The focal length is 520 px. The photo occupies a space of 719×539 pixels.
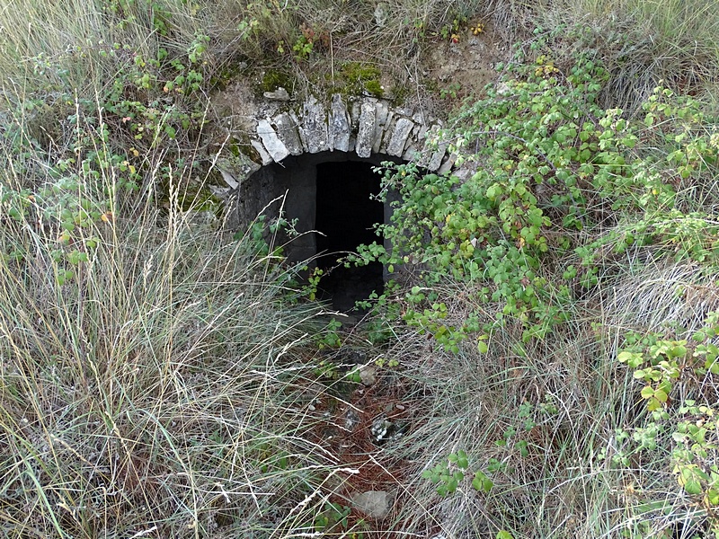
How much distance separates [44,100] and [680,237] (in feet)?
12.8

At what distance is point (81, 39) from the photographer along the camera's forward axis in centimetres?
375

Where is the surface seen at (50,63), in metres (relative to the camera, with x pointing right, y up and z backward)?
(-1.98, 1.32, -3.34)

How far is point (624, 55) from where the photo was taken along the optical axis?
3.56m

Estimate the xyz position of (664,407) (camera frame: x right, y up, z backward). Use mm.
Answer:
(1207, -546, -2061)

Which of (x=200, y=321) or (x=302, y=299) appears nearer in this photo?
(x=200, y=321)

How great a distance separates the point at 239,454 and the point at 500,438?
1269 millimetres

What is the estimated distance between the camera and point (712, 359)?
183 centimetres

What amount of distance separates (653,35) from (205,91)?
322 cm

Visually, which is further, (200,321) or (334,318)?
(334,318)

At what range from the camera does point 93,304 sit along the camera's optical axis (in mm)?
2537

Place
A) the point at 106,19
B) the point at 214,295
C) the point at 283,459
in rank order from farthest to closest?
the point at 106,19 → the point at 214,295 → the point at 283,459

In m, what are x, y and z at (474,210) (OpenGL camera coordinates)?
(0.62, 0.32, -2.83)

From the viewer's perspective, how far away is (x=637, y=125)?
3.29 metres

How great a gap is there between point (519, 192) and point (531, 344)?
794mm

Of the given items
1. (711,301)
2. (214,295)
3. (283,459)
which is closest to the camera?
(711,301)

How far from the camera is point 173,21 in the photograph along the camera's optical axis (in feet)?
12.9

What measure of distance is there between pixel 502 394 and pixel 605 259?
907mm

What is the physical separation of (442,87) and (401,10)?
0.68 metres

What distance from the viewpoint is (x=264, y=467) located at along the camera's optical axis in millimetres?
2529

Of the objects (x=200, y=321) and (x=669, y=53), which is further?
(x=669, y=53)

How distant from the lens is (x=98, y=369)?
93.6 inches

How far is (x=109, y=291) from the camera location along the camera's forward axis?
8.33 feet
